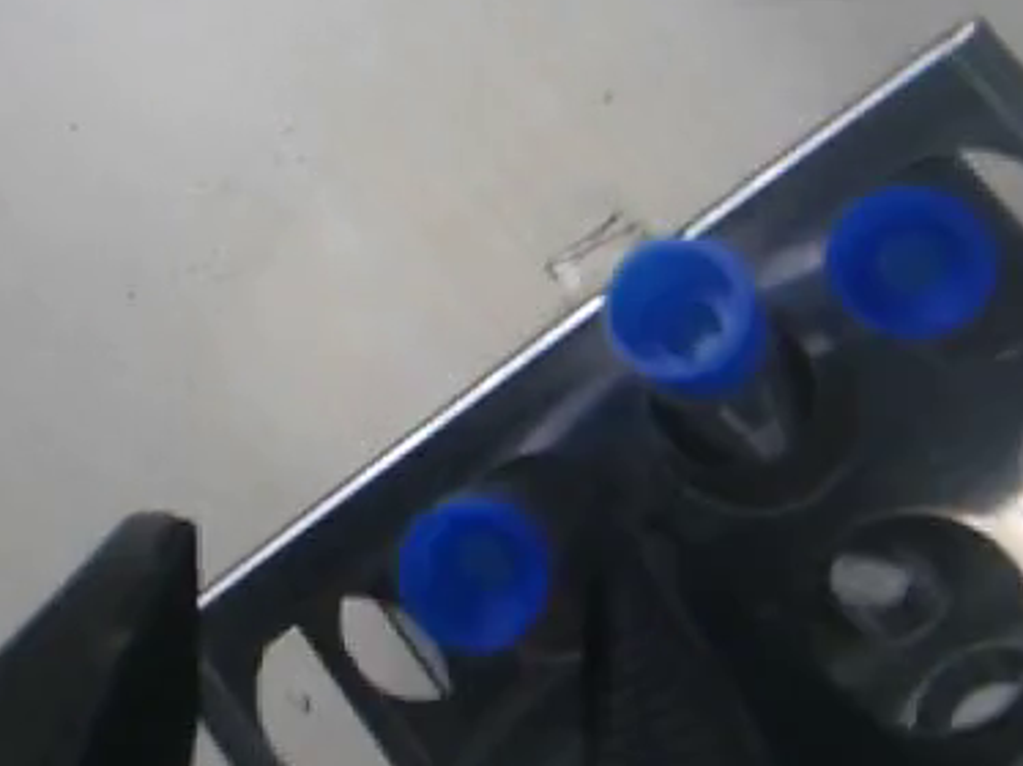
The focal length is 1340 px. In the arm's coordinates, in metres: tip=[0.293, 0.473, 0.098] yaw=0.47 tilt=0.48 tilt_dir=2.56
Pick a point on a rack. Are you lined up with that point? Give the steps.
Rack: at (1018, 129)
Going straight down, the gripper lands at: (437, 574)
Error right in the image ≈ 0.056 m
Error up in the image ≈ 0.046 m
Image right, in the arm's axes = (cos(yaw), sin(yaw)) = (cos(0.47), sin(0.47)) = (0.892, 0.453)
Image up, in the arm's axes = (-sin(yaw), cos(yaw)) = (-0.453, 0.892)
Move = error right × image right + error up × image up = 0.056 × (0.892, 0.453) + 0.046 × (-0.453, 0.892) = (0.029, 0.066) m
Goal = tip + move = (0.293, 0.473) + (0.029, 0.066) = (0.322, 0.539) m
Length of the move = √(0.029² + 0.066²) = 0.072 m
Lined up (within 0.02 m)? 0.072 ≥ 0.02, so no
